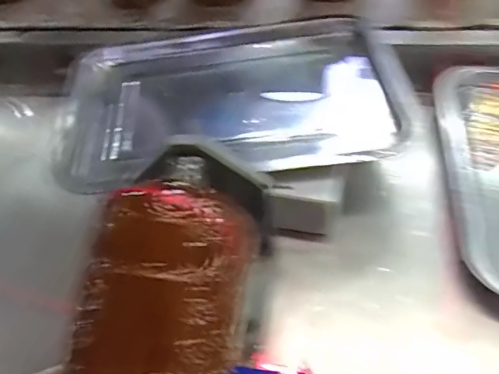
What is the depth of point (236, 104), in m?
0.395
